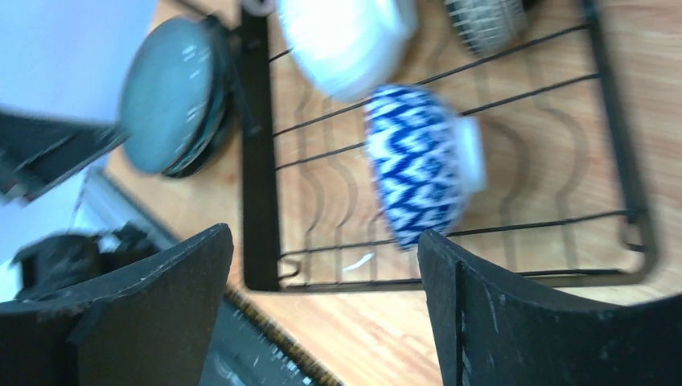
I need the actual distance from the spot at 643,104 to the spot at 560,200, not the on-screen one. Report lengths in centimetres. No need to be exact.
It comes to 8 cm.
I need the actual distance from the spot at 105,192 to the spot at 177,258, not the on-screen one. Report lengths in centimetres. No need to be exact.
It comes to 64 cm.
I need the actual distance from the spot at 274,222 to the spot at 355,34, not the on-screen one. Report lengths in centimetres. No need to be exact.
It comes to 19 cm.
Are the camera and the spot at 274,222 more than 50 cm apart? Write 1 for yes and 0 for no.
0
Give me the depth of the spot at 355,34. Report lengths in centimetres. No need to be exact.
I'd estimate 23 cm.
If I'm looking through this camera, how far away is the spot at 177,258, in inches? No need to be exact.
About 4 in from the camera.
